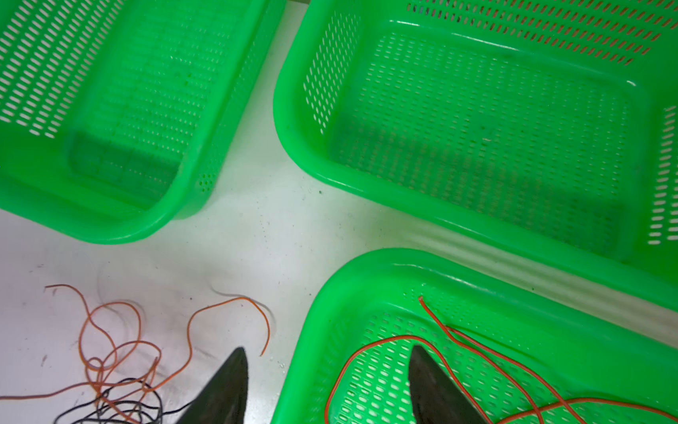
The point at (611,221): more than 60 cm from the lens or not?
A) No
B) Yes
A
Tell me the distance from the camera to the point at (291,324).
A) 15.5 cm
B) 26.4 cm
B
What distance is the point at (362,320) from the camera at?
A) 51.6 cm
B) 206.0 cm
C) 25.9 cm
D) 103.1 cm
C
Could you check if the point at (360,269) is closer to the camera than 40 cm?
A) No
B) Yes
B
